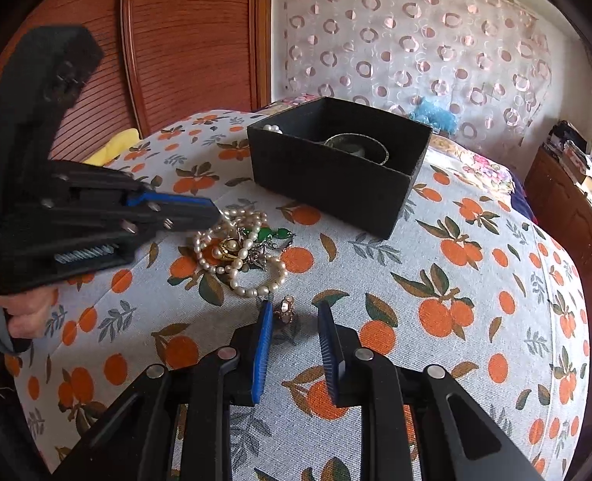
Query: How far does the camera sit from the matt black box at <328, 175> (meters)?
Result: 0.158 m or so.
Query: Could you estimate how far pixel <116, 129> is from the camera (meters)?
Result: About 0.616 m from the camera.
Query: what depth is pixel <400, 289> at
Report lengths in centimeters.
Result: The depth is 13.9 cm.
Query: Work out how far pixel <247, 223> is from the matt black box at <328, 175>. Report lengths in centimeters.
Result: About 6.6 cm apart.
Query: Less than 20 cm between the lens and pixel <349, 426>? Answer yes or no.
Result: Yes
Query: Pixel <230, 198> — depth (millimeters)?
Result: It's about 198 mm away.
